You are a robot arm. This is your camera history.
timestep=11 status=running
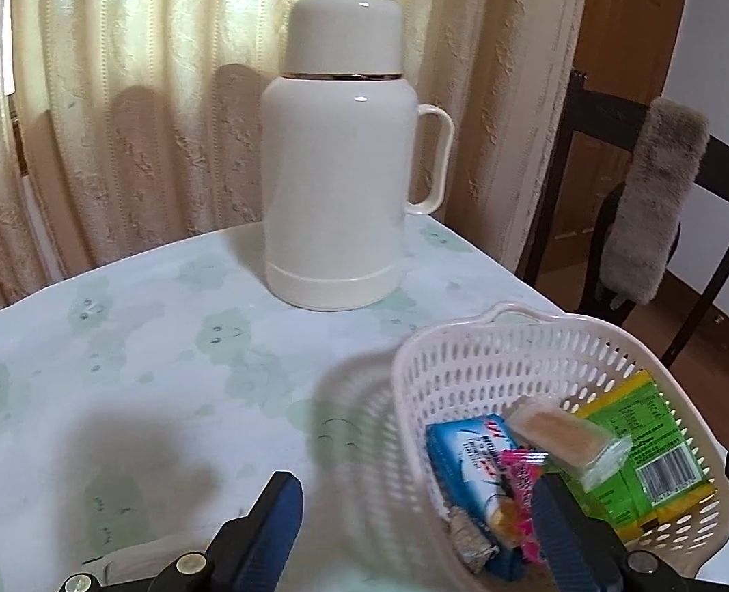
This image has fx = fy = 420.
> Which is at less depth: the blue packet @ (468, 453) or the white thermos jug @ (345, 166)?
the blue packet
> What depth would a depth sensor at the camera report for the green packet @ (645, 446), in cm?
about 17.3 centimetres
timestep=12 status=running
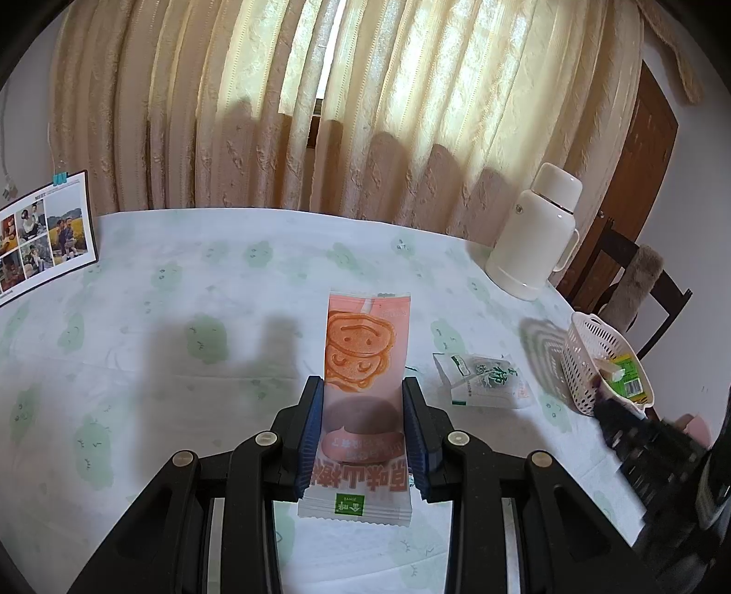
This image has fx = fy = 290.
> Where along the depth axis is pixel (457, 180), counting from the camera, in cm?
about 90.9 centimetres
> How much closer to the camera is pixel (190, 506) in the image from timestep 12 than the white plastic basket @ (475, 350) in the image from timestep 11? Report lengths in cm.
18.5 centimetres
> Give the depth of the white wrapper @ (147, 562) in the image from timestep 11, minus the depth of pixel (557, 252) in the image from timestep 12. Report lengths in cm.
-24.9 centimetres
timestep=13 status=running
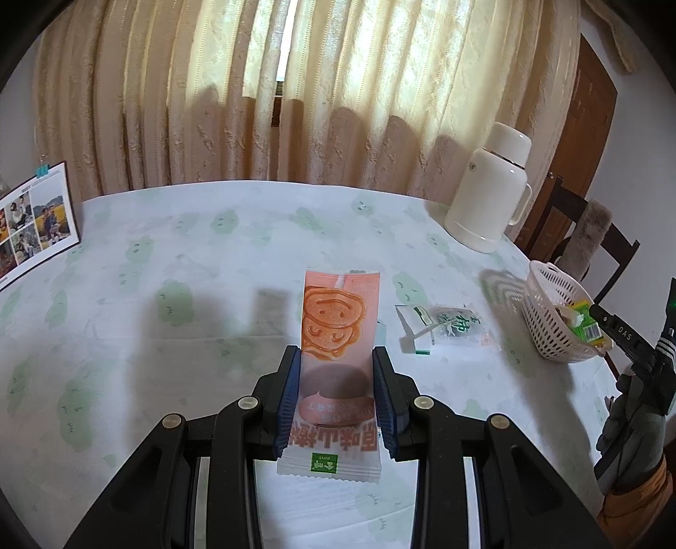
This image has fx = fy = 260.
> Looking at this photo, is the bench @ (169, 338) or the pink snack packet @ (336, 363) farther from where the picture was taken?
the bench
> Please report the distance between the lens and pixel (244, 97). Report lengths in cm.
about 58.5 centimetres
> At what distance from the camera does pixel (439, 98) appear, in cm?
about 67.7 centimetres
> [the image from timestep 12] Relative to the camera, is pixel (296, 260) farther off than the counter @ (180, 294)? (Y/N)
Y
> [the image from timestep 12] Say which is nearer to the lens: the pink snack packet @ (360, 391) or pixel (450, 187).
the pink snack packet @ (360, 391)
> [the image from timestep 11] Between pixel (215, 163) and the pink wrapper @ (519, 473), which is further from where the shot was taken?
pixel (215, 163)
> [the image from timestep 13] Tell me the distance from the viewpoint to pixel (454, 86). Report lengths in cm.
about 69.7 centimetres
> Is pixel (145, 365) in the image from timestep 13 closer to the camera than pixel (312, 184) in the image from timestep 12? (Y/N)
Y
